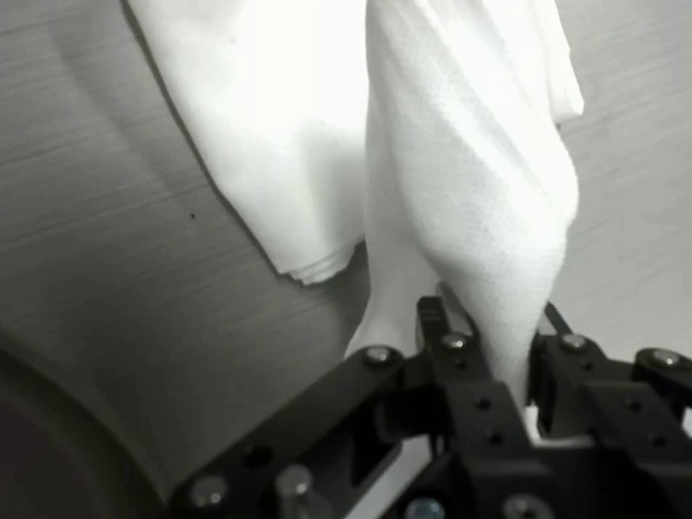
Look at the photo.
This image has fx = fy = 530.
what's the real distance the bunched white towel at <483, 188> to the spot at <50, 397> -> approx. 20.2cm
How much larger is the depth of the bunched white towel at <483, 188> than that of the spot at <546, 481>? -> approx. 5.4cm
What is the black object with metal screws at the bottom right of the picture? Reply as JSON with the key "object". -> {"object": "robot gripper"}
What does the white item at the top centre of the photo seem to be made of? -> It seems to be made of soft woven or knitted fabric.
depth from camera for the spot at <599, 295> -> approx. 31.3cm
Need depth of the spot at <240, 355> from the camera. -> approx. 26.0cm
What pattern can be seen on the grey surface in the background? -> The grey surface has fine streaks resembling wood grain.
